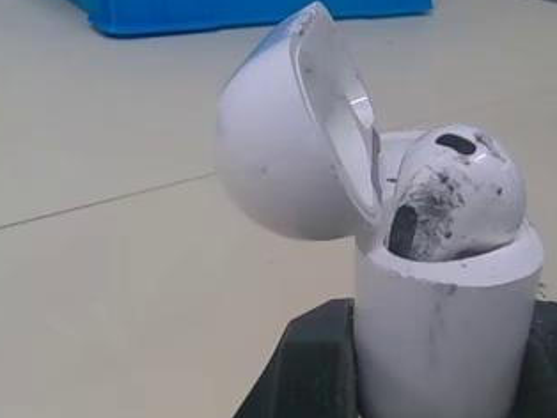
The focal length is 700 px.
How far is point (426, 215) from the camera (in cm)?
7.0
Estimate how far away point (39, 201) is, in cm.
27.0
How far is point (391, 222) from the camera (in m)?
0.071
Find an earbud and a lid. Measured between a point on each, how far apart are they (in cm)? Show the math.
Earbud: pixel (456, 206), depth: about 6.9 cm
Lid: pixel (295, 135), depth: about 6.6 cm
Difference across the image: about 1.7 cm
Depth difference = 6.9 - 6.6 = 0.3 cm
Distance = sqrt(difference across the image^2 + depth difference^2) = sqrt(1.7^2 + 0.3^2) = 1.7 cm
